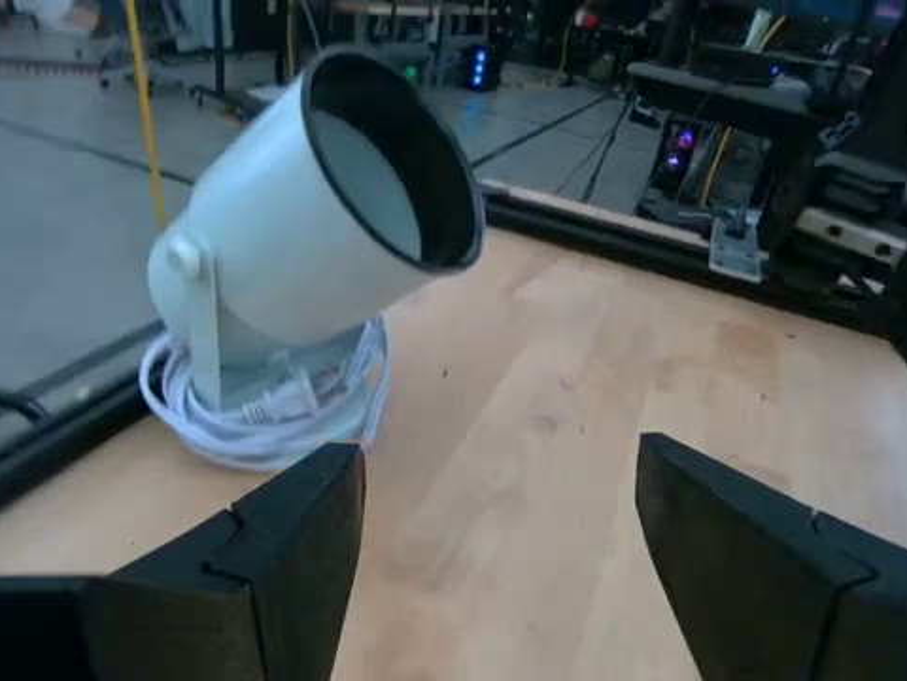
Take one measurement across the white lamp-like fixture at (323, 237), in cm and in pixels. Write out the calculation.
Real size ~ 20.6 cm
Opposite edges: (198, 450), (412, 87)
Apparent size = sqrt((412 - 198)**2 + (450 - 87)**2) = 421 px
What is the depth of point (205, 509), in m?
0.29
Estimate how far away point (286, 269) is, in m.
0.26
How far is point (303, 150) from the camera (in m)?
0.23
